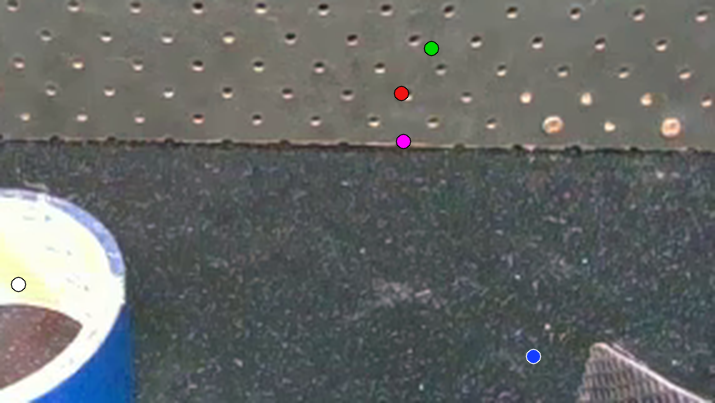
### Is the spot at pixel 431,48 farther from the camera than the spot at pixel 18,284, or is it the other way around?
Of the spot at pixel 431,48 and the spot at pixel 18,284, the one with the larger depth is the spot at pixel 431,48.

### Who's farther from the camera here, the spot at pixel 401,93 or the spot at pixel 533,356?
Looking at the spot at pixel 401,93 and the spot at pixel 533,356, the one further back is the spot at pixel 401,93.

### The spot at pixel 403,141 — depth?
From where the picture was taken, the spot at pixel 403,141 is about 37.4cm away.

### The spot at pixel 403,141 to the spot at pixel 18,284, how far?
The direct distance between the spot at pixel 403,141 and the spot at pixel 18,284 works out to 18.0cm.

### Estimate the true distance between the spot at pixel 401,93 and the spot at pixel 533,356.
Measured in 3D, the distance from the spot at pixel 401,93 to the spot at pixel 533,356 is 12.4cm.

